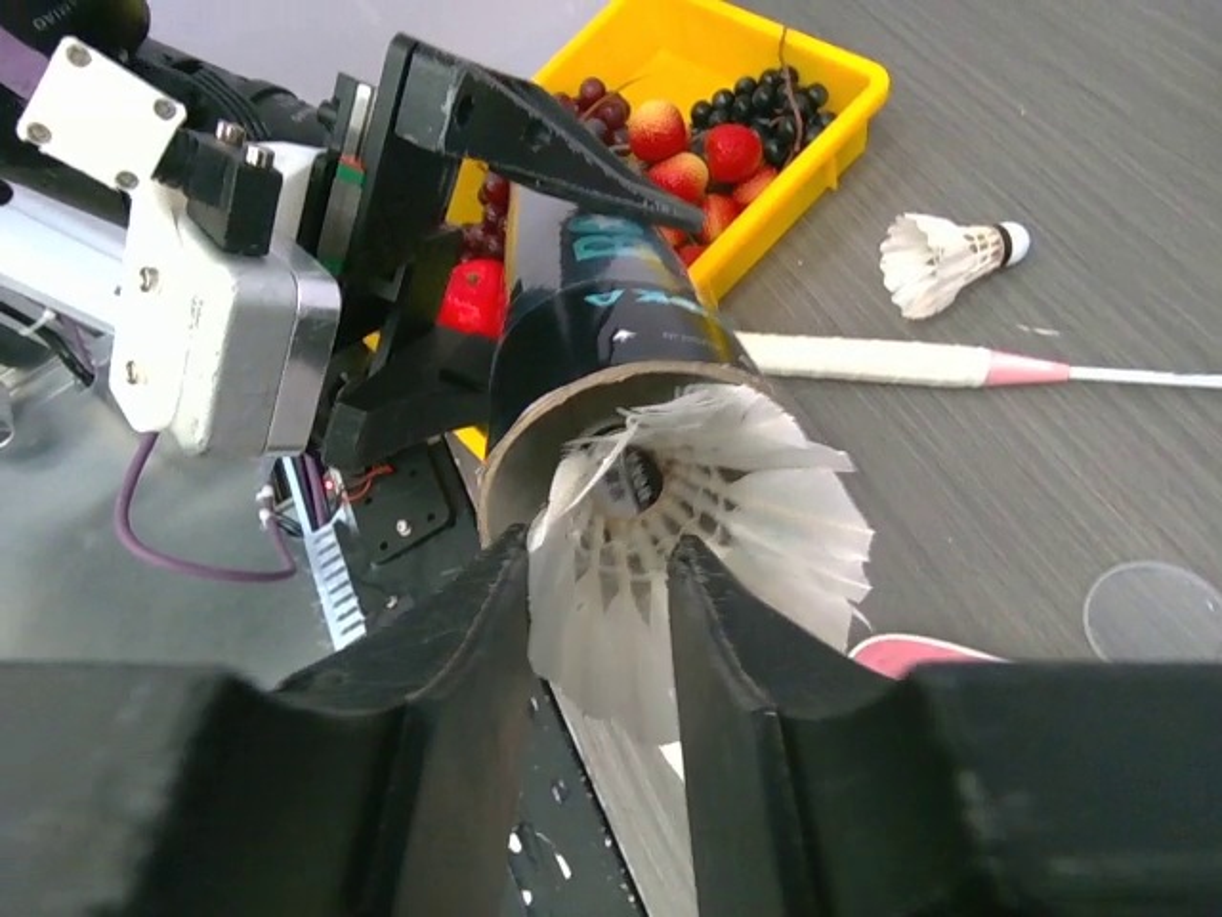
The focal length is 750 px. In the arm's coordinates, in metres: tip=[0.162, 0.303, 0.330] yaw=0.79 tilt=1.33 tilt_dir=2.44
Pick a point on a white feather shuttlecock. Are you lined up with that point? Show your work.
White feather shuttlecock: pixel (745, 507)
Where the gripper would land if it went straight down: (599, 548)
Gap right in the picture ≈ 0.029 m
Gap up in the picture ≈ 0.008 m
Picture right, in the arm's axes = (cos(yaw), sin(yaw)) = (cos(0.79), sin(0.79)) = (0.704, 0.710)
Picture up, in the arm's axes = (-sin(yaw), cos(yaw)) = (-0.710, 0.704)
Move = gap right · picture right + gap up · picture up = 0.029 · (0.704, 0.710) + 0.008 · (-0.710, 0.704) = (0.015, 0.026) m
Goal = tip + move = (0.162, 0.303) + (0.015, 0.026) = (0.177, 0.329) m
Distance to move = √(0.015² + 0.026²) = 0.030 m
Lined up (within 0.02 m)? 0.030 ≥ 0.02, so no
